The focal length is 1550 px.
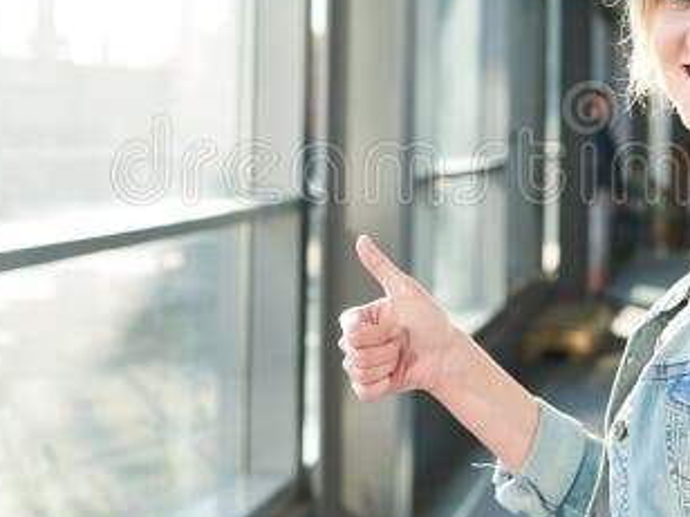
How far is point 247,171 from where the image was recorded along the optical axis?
4019 millimetres

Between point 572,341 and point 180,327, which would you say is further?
point 572,341

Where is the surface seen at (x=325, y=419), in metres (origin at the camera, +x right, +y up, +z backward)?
(-0.05, -0.44, -4.31)

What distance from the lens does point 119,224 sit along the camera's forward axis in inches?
120

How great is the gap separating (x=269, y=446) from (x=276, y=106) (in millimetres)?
915

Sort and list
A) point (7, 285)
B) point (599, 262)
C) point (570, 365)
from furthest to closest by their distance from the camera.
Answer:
point (599, 262) > point (570, 365) > point (7, 285)

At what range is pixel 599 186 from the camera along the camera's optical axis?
11.8m

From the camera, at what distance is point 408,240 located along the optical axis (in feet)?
14.4

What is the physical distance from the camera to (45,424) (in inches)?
113

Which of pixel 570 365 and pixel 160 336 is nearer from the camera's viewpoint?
pixel 160 336

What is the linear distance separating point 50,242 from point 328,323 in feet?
5.60

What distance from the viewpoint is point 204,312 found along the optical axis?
378 cm

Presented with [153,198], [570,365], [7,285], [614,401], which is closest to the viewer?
[614,401]

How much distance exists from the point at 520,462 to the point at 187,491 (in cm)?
237

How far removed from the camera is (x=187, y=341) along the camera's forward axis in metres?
3.66

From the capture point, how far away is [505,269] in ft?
29.3

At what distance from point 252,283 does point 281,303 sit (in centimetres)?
9

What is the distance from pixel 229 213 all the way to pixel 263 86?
1.92 feet

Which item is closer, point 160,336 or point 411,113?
point 160,336

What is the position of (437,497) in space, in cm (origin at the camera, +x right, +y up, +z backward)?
(35, -90, -588)

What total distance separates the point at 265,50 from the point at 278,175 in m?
0.34

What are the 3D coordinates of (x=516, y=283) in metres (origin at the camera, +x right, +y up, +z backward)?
(1.05, -0.15, -9.46)

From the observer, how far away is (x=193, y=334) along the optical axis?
371 centimetres
